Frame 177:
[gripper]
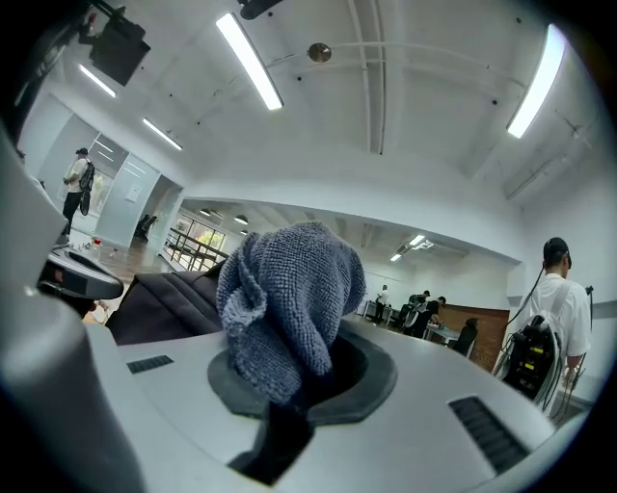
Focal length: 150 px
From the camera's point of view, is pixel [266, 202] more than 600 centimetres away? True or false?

false

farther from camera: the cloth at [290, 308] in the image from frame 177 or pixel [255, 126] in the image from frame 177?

pixel [255, 126] in the image from frame 177

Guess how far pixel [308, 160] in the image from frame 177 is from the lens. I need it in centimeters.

255

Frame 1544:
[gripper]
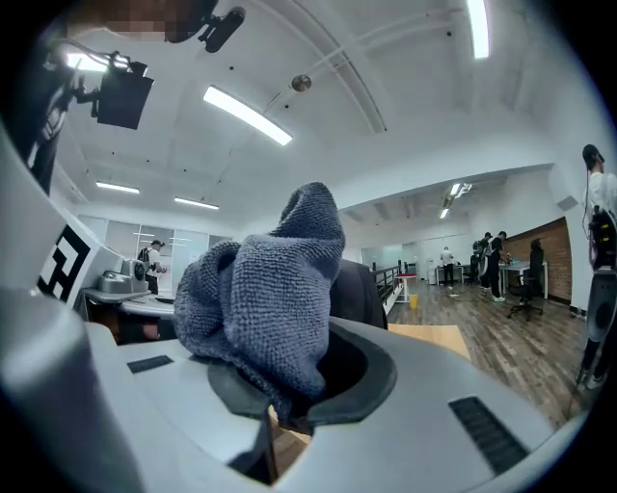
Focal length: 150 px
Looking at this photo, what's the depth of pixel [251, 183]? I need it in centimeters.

411

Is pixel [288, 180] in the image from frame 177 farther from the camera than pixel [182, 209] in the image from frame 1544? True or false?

false

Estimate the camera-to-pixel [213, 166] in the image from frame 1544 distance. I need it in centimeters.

318

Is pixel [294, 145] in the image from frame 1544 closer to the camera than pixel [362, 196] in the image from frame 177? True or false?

false

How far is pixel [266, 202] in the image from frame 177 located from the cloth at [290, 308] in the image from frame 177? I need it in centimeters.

283

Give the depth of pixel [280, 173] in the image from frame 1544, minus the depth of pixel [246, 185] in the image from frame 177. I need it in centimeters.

72

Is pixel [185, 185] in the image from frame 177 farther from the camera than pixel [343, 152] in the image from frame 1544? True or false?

true

